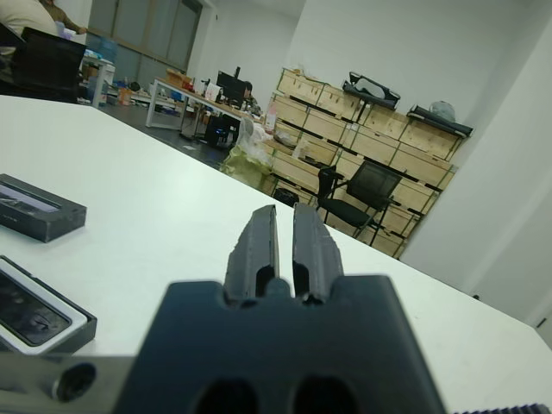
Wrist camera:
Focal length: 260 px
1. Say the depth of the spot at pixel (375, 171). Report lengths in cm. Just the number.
239.4
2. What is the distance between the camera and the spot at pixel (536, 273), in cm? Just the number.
212.6
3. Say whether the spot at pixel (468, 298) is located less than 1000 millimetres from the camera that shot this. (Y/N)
Y
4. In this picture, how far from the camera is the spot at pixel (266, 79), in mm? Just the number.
4166
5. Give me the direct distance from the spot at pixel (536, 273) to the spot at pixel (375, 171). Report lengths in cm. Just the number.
160.3
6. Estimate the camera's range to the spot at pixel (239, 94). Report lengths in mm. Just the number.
3739
